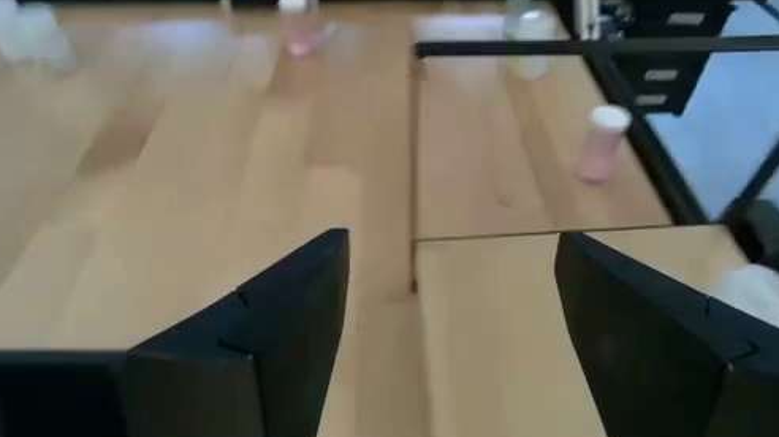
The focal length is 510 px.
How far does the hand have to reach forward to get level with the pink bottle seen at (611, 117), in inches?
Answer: About 10.8 in.
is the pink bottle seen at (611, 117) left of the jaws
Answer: No.
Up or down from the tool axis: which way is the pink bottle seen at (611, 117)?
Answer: Down.
